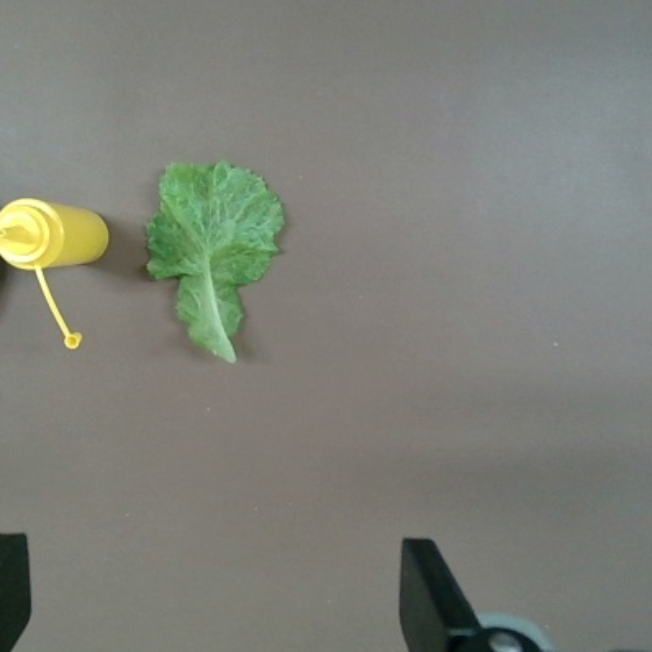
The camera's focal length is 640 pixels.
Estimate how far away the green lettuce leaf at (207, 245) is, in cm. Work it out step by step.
Actual span ≈ 13.8 cm
Endpoints: (179, 317), (238, 167)
Apparent span = √((238 - 179)² + (317 - 167)²) = 161 px
Distance = focal length · actual span / apparent span = 640 · 13.8 / 161 = 54.9 cm
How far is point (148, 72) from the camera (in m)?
0.543
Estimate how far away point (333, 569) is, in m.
0.605
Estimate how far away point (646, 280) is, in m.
0.567
